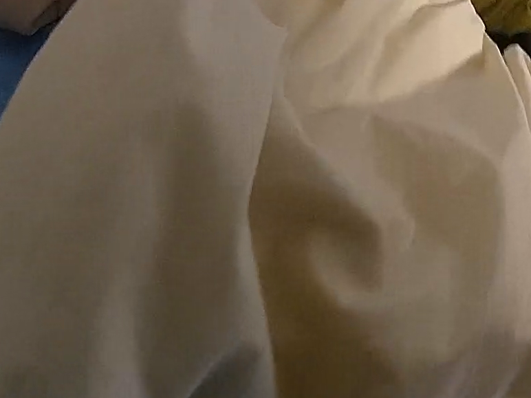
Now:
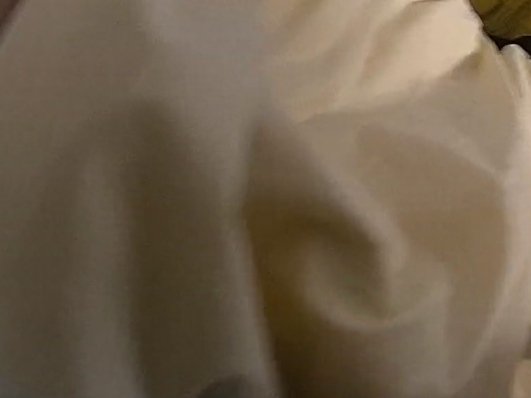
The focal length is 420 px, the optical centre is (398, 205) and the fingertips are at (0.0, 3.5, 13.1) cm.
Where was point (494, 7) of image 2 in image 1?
[491, 4]
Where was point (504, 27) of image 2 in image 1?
[501, 23]
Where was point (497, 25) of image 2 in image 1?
[495, 22]
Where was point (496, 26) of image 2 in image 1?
[493, 22]
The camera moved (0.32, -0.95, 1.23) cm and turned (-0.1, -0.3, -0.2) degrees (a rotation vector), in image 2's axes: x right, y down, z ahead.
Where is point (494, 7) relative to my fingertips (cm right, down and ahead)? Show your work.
In image 1: (491, 4)
Lens distortion: too large to triangulate
Depth: about 30.3 cm
Right of the camera: about 7.7 cm
Down from the camera: about -15.8 cm
From the fingertips = (right, down, depth) - fingertips = (7.7, -15.8, 30.3) - (0.0, 3.5, 13.1) = (7.7, -19.3, 17.2) cm
Is that point where the fingertips would close? no
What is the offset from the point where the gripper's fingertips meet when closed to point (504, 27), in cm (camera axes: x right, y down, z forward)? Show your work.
In image 1: (501, 23)
Lens distortion: too large to triangulate
Depth: about 30.9 cm
Right of the camera: about 8.6 cm
Down from the camera: about -14.3 cm
From the fingertips = (right, down, depth) - fingertips = (8.6, -14.3, 30.9) - (0.0, 3.5, 13.1) = (8.6, -17.8, 17.8) cm
Is that point where the fingertips would close? no
